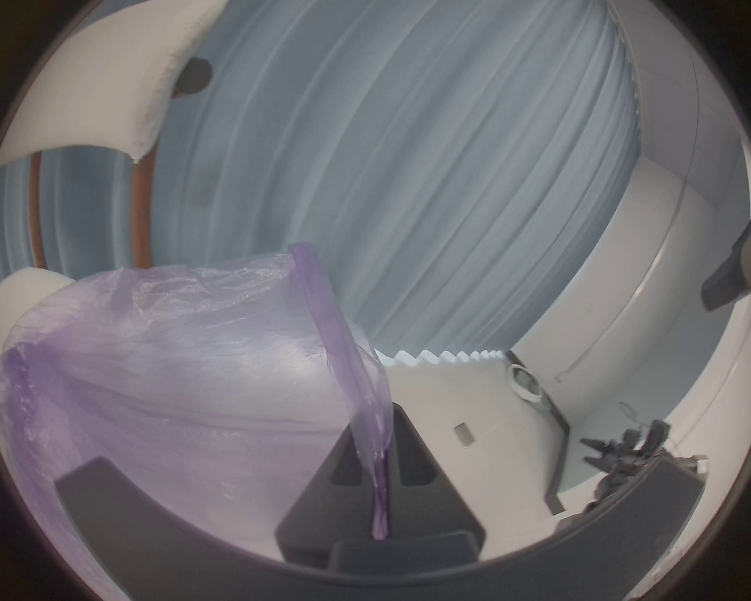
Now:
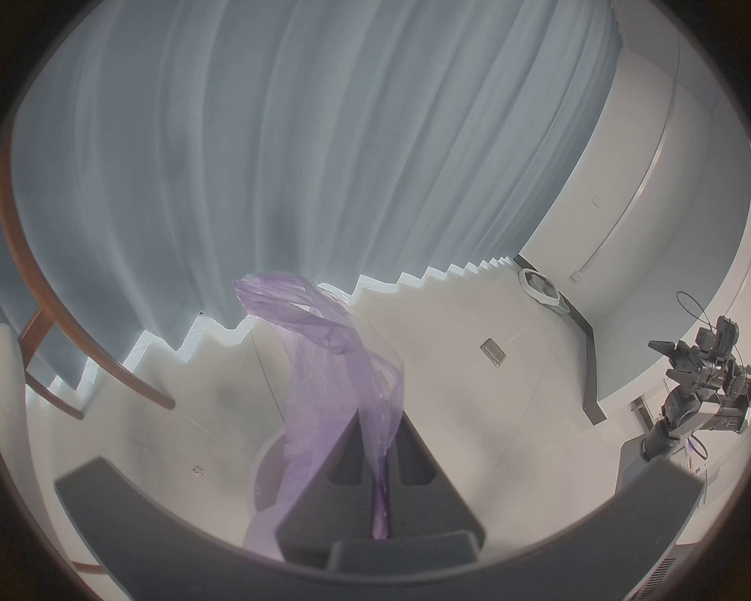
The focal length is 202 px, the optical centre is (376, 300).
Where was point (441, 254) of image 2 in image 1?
[439, 340]
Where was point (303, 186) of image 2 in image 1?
[350, 279]
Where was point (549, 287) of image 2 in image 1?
[534, 384]
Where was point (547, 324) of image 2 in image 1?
[524, 418]
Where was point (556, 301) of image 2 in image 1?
[538, 398]
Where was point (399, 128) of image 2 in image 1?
[425, 250]
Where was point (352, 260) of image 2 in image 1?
[366, 331]
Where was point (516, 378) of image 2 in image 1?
[481, 461]
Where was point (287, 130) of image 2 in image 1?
[350, 235]
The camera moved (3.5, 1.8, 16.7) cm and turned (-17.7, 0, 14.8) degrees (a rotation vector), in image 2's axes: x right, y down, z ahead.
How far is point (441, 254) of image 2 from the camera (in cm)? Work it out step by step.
Match in image 1: (439, 340)
Lens distortion: small
Corrected for the turn = (439, 340) rotated by (17.7, 0, -14.8) degrees = (439, 260)
Disparity in y = 260 − 254 = 6 px, too small to triangulate
Estimated depth ≈ 99.1 cm
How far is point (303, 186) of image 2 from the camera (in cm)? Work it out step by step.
Match in image 1: (350, 279)
Lens distortion: too large to triangulate
Estimated depth ≈ 34.7 cm
